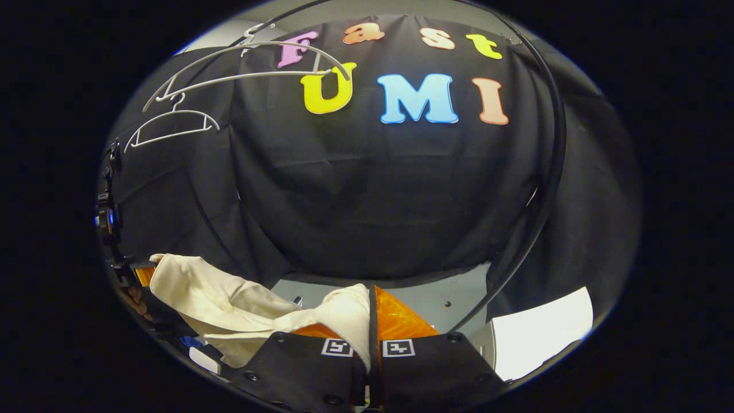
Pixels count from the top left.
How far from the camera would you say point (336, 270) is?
approx. 46.5 inches
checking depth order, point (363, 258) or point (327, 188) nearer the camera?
point (327, 188)
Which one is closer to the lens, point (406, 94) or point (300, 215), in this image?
point (406, 94)
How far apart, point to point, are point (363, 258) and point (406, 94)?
approx. 41.1 inches
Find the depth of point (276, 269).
approx. 46.2 inches
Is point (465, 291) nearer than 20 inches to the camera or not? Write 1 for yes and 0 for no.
0
